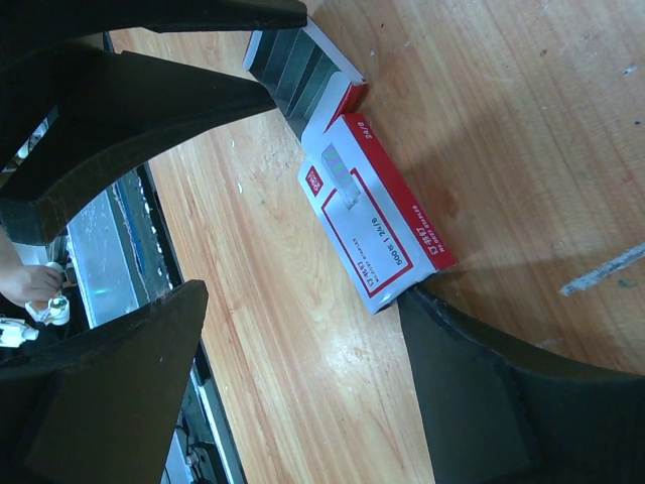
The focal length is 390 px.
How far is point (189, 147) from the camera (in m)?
0.28
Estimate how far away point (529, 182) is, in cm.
11.1
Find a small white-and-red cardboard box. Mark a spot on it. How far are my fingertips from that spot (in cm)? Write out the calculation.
Where the fingertips would meet: at (302, 291), depth ~ 14.9 cm
Small white-and-red cardboard box: at (388, 244), depth ~ 13.9 cm
Ahead = object depth - fingertip depth = 13.9 - 14.9 = -1.0 cm
Right of the fingertips ~ 3.1 cm
Down from the fingertips ~ -1.8 cm
Straight-line distance = sqrt(ahead**2 + right**2 + down**2) = sqrt((-1.0)**2 + 3.1**2 + (-1.8)**2) = 3.7 cm
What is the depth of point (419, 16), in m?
0.13
